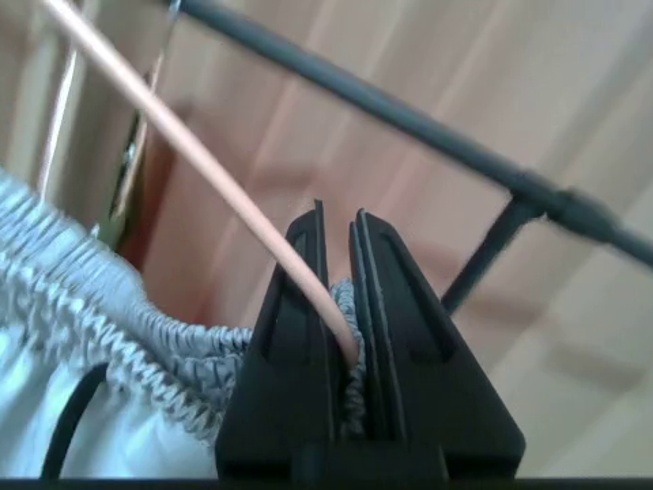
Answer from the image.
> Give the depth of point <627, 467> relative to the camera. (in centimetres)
78.7 centimetres or so.
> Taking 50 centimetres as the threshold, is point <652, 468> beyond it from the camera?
Yes
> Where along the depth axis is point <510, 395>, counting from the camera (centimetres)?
Looks like 75.4 centimetres.
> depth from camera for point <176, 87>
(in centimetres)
Roughly 51.8 centimetres from the viewpoint.
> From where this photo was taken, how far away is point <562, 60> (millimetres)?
Point <562, 60> sits about 478 millimetres away.
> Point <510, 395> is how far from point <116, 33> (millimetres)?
I get 788 millimetres.
